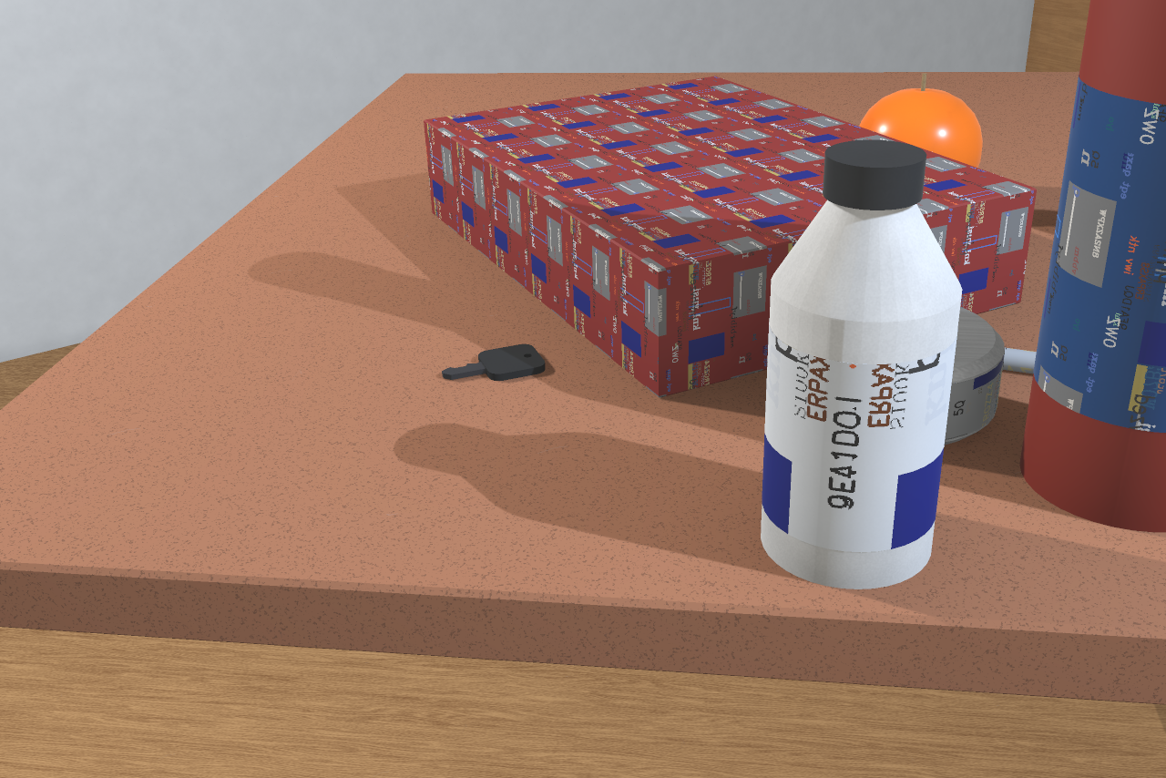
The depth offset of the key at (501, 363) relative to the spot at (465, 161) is -12.7 cm.
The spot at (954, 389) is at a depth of 46.9 cm.
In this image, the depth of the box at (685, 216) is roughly 56.1 cm.
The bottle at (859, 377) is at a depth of 36.7 cm.
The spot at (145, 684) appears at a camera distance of 179.9 cm.
